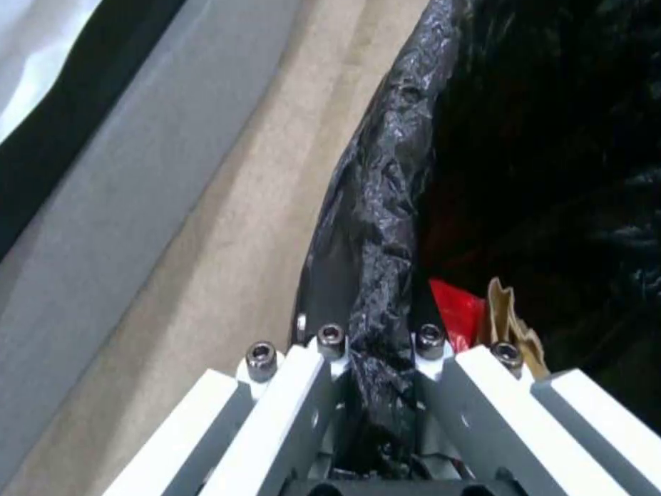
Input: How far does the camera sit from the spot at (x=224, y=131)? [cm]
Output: Approx. 57.7 cm
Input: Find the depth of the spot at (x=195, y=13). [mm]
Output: Approx. 468 mm
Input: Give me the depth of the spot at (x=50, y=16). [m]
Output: Approx. 0.265 m
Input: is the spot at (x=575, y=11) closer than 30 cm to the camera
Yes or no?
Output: Yes
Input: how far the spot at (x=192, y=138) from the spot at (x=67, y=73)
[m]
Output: Approx. 0.199 m
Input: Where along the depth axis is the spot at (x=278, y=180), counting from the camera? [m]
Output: Approx. 0.569 m
